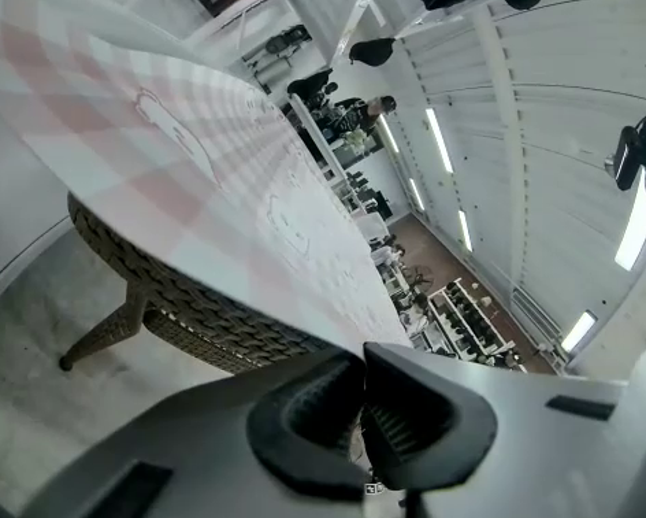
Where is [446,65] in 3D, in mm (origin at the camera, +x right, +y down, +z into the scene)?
(1649, -2728, 1841)

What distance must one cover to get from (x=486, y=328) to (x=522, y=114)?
3.621 meters

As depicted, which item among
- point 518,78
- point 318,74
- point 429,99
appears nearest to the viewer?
point 318,74

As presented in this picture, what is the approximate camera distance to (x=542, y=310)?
7.934 feet

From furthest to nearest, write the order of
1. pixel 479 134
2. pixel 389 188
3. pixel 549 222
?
pixel 389 188 > pixel 479 134 > pixel 549 222

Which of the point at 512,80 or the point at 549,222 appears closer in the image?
the point at 512,80

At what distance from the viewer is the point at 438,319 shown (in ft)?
12.534

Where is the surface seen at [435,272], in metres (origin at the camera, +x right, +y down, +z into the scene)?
(2.469, 0.330, 4.148)

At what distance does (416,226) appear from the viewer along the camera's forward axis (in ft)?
15.513

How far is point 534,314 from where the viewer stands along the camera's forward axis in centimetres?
255.0

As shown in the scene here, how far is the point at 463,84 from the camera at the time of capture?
183.1cm

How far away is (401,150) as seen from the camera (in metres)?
4.194

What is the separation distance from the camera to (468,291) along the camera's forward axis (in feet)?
12.387

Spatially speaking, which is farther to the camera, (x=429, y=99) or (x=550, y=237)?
(x=429, y=99)

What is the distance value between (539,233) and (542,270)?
0.721m

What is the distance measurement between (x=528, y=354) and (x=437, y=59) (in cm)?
522.6

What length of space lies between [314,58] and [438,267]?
5170mm

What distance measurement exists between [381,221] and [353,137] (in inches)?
53.33

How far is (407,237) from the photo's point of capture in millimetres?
4705

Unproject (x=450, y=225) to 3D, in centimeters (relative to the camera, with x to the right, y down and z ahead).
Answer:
(310.7, -78.4, 440.0)

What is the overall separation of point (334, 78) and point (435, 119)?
2283mm

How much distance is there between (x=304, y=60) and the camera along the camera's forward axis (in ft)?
10.035

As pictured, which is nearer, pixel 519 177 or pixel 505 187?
pixel 519 177
